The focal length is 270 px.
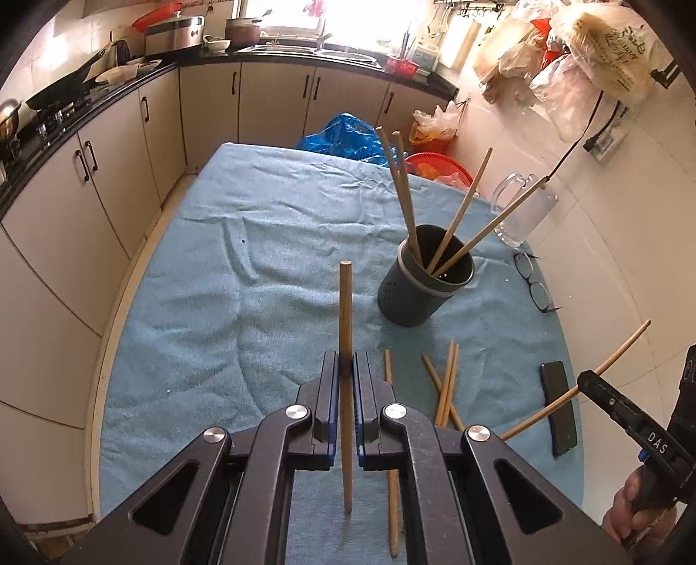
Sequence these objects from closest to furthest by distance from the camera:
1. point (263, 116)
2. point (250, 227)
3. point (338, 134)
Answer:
point (250, 227) < point (338, 134) < point (263, 116)

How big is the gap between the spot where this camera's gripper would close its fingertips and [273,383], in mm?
150

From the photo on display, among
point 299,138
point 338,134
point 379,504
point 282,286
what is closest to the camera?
point 379,504

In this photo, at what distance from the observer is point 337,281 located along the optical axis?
1.098 feet

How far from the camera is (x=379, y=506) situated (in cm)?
20.0

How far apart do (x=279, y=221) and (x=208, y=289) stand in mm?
143

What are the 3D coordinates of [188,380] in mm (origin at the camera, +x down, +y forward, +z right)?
(91, 223, -158)

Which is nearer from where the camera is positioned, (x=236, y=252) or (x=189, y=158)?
(x=236, y=252)

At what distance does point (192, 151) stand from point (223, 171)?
127.5cm

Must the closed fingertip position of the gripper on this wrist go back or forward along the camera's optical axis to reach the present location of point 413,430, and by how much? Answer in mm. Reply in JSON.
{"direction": "back", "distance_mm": 60}

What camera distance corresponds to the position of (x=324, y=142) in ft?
2.458

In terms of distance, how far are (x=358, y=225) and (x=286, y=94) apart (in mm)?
1127

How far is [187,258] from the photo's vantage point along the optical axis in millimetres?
294

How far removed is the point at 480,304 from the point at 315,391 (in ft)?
1.179

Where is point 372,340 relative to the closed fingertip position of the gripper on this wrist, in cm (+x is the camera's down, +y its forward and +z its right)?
(2.3, 17.2, 3.0)

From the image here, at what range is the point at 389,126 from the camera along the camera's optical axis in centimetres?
121.5

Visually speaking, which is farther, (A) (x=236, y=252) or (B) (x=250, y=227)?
(B) (x=250, y=227)

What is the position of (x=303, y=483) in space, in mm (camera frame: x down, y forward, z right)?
(182, 201, -40)

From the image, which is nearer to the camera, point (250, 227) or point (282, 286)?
point (282, 286)

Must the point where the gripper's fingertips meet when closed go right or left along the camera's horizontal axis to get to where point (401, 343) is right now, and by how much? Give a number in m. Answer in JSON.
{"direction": "right", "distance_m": 0.066}

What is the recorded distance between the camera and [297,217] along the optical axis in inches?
14.79

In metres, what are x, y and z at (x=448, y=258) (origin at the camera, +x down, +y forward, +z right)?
(-0.036, 0.292, 0.118)

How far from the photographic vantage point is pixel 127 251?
90.0cm

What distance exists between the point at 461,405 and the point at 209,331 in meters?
0.302

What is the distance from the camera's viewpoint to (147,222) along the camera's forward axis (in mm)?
1043

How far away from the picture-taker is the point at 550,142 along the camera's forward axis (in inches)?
20.53

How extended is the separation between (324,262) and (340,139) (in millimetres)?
637
